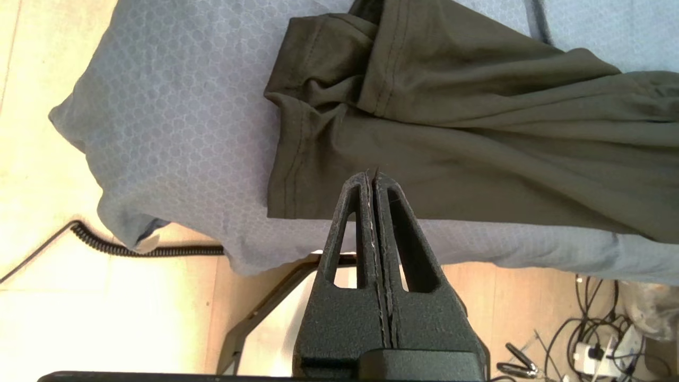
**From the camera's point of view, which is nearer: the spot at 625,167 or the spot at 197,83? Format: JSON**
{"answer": "spot at 197,83"}

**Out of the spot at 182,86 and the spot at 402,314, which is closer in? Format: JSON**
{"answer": "spot at 402,314"}

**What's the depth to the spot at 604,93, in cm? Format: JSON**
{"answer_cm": 28.8}

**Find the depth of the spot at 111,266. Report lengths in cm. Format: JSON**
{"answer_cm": 66.1}

